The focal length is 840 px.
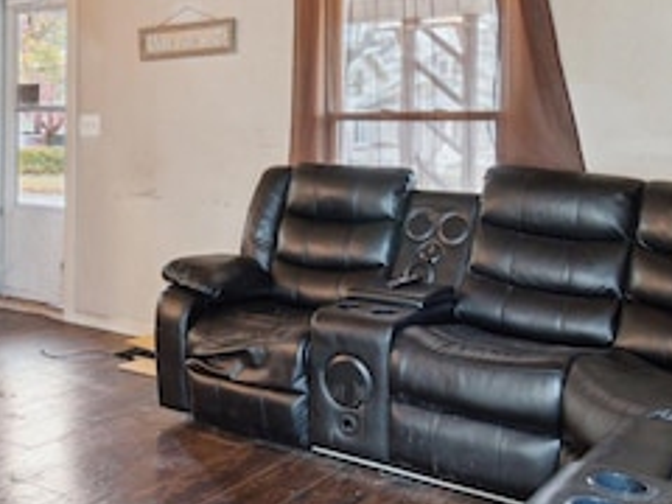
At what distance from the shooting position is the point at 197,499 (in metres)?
2.78

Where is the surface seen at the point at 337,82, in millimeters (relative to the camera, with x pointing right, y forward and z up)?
(-6, 3936, 802)

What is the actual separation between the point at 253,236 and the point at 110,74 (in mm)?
1618

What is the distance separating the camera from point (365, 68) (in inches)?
153

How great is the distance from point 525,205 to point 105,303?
2659mm

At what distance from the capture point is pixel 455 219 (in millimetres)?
3572

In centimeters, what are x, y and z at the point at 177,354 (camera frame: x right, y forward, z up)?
(-65, 343, -41)

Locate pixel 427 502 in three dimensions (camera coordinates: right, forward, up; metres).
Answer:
(0.27, 2.91, -0.79)

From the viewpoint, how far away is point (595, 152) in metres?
3.56

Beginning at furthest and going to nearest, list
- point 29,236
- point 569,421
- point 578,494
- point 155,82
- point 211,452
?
point 29,236
point 155,82
point 211,452
point 569,421
point 578,494

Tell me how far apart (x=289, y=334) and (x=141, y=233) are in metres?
1.81

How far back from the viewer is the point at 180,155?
4541 mm

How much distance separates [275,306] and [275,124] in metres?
1.04

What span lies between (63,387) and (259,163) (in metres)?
1.46

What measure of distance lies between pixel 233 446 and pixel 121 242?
193 centimetres

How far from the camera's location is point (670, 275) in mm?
3013

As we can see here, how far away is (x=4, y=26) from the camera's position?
17.5ft

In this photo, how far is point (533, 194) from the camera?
3307 mm

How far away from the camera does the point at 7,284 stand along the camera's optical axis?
557cm

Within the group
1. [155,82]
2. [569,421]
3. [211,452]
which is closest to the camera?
[569,421]

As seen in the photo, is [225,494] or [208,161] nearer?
[225,494]

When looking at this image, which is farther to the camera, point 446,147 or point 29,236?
point 29,236

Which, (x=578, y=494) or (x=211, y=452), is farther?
(x=211, y=452)
